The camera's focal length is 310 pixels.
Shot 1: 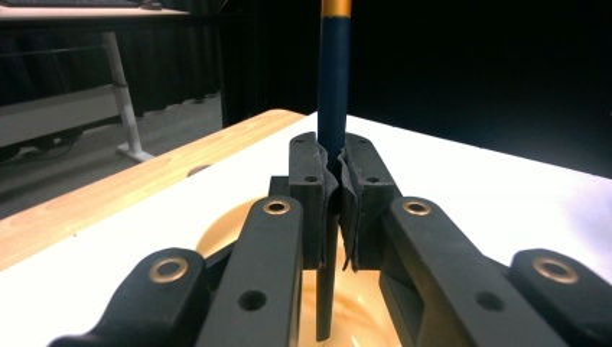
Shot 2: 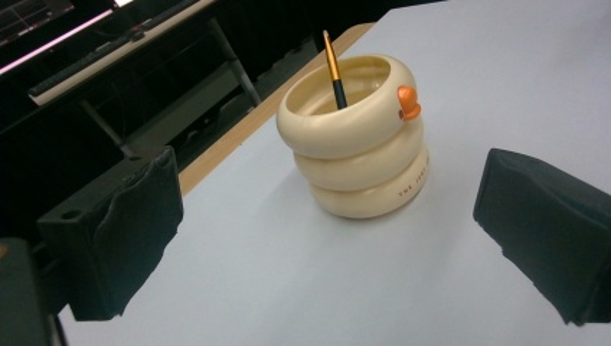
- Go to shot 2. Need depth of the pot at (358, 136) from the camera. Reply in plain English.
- Approximately 0.195 m.
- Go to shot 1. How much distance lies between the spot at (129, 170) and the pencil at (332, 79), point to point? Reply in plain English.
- ~0.351 m
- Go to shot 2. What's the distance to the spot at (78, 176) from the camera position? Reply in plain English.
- Roughly 1.361 m from the viewpoint.
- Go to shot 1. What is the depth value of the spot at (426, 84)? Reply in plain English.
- Roughly 0.727 m from the viewpoint.
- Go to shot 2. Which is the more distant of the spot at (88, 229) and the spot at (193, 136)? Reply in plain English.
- The spot at (193, 136), I'd say.
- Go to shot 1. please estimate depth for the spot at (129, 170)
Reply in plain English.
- Maybe 0.371 m.
